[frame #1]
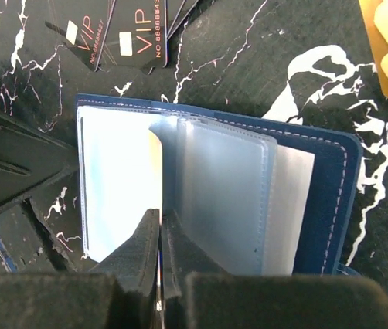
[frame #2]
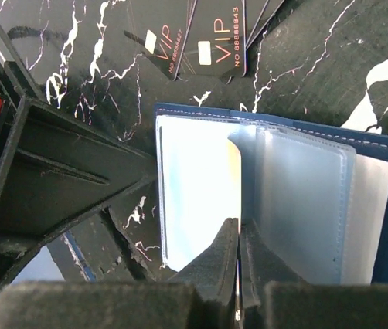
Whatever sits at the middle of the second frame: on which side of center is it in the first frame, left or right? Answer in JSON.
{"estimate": "left"}
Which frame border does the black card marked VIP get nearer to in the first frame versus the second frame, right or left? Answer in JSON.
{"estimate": "left"}
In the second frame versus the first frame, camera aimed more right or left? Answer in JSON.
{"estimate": "left"}
